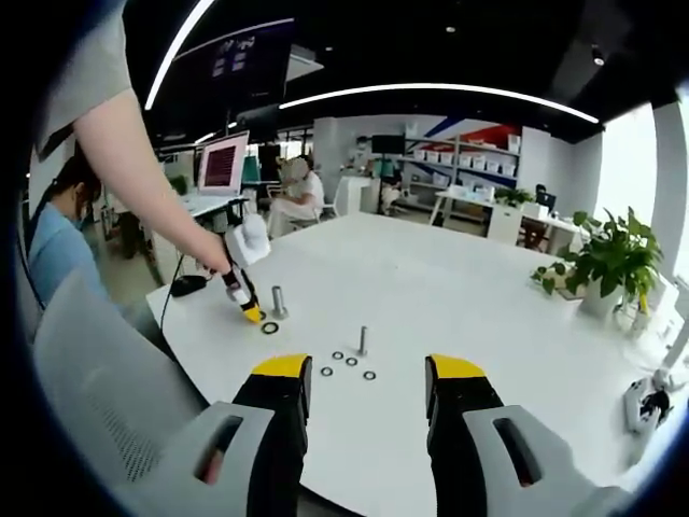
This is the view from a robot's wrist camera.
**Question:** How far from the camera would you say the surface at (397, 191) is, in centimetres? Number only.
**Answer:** 427.7

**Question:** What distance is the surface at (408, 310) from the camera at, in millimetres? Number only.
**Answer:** 471

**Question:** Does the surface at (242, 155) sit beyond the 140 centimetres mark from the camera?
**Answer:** no

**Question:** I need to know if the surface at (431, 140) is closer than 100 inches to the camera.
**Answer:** no

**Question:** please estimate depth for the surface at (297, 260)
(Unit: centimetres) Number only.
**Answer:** 67.4

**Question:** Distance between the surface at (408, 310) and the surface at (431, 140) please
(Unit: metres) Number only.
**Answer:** 5.309

